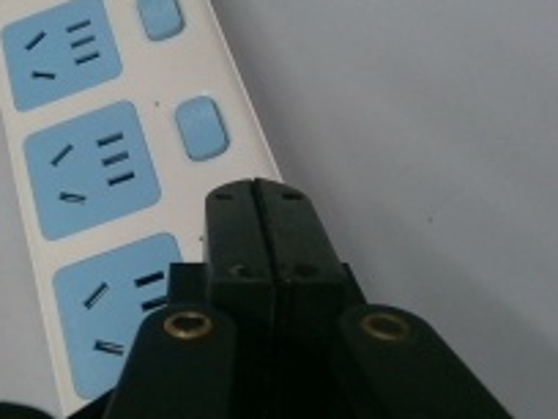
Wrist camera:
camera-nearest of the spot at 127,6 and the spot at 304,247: The spot at 304,247
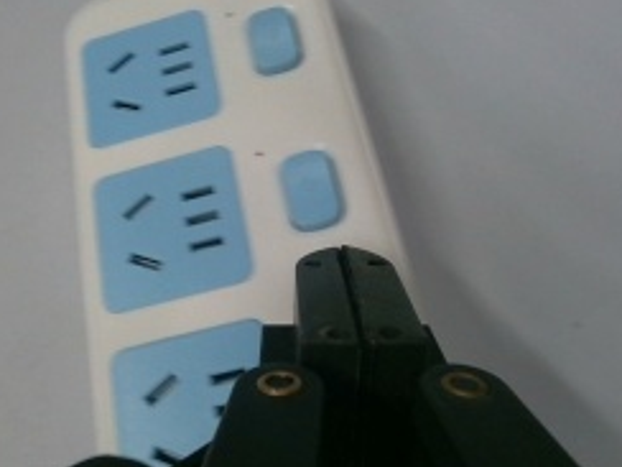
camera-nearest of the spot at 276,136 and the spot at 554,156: The spot at 276,136
